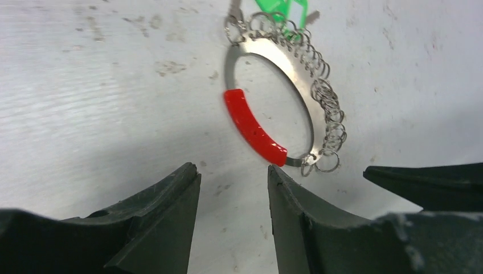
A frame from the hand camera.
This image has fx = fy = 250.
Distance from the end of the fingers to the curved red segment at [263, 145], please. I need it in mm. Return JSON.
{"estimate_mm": 67}
